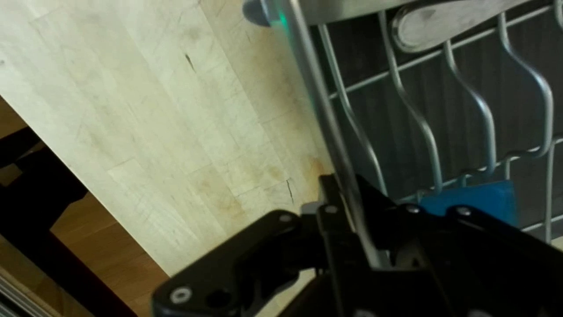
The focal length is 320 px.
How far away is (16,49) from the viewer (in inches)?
7.46

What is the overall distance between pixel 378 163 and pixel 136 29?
0.576 ft

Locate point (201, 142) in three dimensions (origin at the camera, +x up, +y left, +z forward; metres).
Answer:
(0.012, 0.060, 0.233)

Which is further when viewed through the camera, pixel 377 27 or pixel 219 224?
pixel 219 224

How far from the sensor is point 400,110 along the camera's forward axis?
8.14 inches

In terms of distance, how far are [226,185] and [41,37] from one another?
0.147 m

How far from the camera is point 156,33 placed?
0.196m

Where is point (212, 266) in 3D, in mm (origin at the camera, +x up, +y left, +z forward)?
(-31, 21, 93)

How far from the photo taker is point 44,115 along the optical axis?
0.209m

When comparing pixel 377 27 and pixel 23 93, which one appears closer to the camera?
pixel 377 27

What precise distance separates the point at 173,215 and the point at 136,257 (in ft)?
3.702

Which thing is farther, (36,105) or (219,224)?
(219,224)

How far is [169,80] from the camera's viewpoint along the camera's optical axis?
210 mm

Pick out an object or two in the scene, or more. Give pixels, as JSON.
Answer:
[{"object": "blue cup", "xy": [475, 200]}]

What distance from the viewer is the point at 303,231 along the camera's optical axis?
121 mm

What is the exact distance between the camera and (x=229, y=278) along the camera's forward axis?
0.089 metres

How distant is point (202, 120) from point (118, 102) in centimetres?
5.4

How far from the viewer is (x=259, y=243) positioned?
0.339 ft
